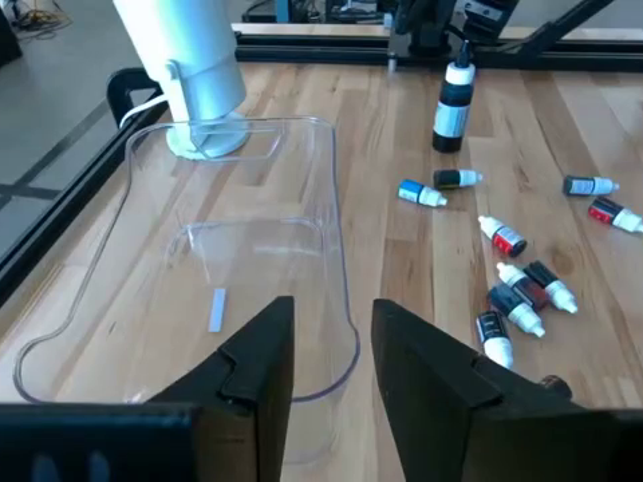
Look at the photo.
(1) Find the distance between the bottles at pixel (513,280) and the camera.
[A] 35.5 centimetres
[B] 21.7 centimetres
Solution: [A] 35.5 centimetres
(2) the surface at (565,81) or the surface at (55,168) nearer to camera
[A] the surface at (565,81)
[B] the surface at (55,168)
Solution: [A] the surface at (565,81)
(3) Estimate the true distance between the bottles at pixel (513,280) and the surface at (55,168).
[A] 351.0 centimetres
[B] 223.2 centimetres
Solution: [B] 223.2 centimetres
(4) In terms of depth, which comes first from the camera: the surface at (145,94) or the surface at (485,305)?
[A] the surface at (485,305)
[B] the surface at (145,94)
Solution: [A] the surface at (485,305)
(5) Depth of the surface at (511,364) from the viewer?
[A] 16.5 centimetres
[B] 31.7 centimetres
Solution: [B] 31.7 centimetres
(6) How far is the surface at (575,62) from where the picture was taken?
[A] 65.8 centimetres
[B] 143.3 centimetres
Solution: [A] 65.8 centimetres
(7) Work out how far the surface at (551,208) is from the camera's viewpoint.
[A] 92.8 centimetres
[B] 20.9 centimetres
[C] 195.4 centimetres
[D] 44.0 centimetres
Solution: [D] 44.0 centimetres
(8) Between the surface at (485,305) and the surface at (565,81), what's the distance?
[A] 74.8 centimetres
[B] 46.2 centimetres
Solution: [B] 46.2 centimetres
